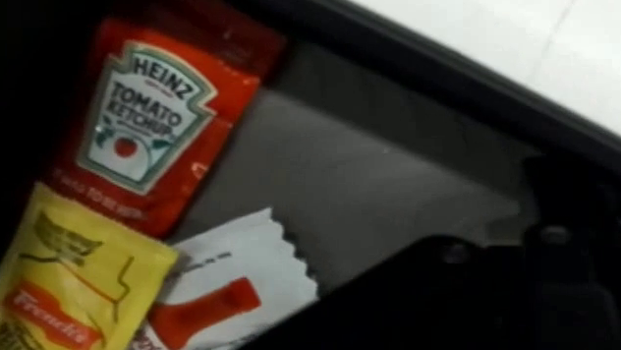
### Find the depth of the spot at pixel column 206, row 206. Answer in centimetres. Reply in plain English.
Along the camera's viewing axis, the spot at pixel column 206, row 206 is 19.5 centimeters out.

### I'd like the distance from the camera to the spot at pixel column 519, row 210. Answer in centimetres. Reply in plain English.
Looking through the camera, the spot at pixel column 519, row 210 is about 19.1 centimeters away.

### Find the real distance, not the image one, between the spot at pixel column 206, row 206 and the spot at pixel column 57, row 317. Answer in centimetres. Reply in plain English.
The actual distance between the spot at pixel column 206, row 206 and the spot at pixel column 57, row 317 is close to 4.5 centimeters.

### Depth of the spot at pixel column 558, row 30 from the viewer? Answer in centimetres. Reply in plain English.
The camera depth at the spot at pixel column 558, row 30 is 17.5 centimeters.

### Has the spot at pixel column 57, row 317 got more than 9.8 centimeters of space between it and the camera?
yes

### Tell me how far into the scene the spot at pixel column 136, row 161 sits, measured from the camera. Answer in centimetres. Reply in plain English.
The spot at pixel column 136, row 161 appears at a camera distance of 18.2 centimeters.

